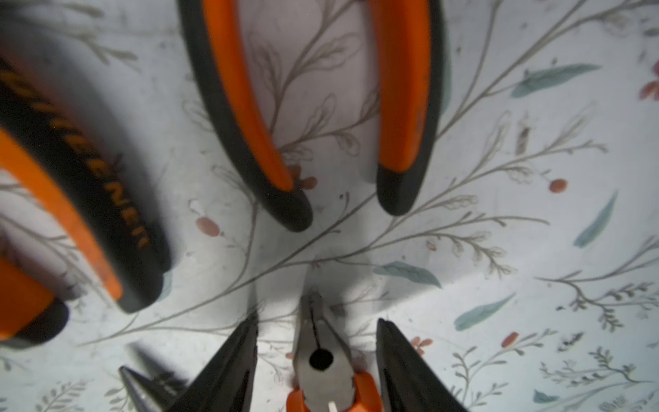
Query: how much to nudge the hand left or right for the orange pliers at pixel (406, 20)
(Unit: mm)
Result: right: 18
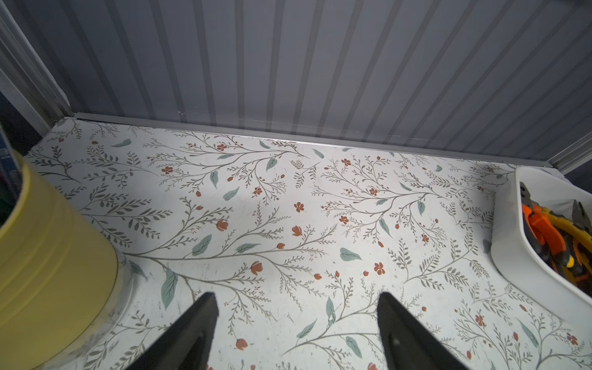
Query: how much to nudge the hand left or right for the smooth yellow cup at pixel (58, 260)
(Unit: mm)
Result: left: 151
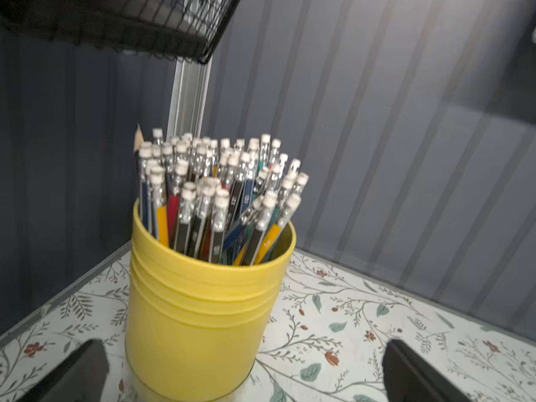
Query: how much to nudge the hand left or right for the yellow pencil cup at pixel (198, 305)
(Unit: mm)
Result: left: 25
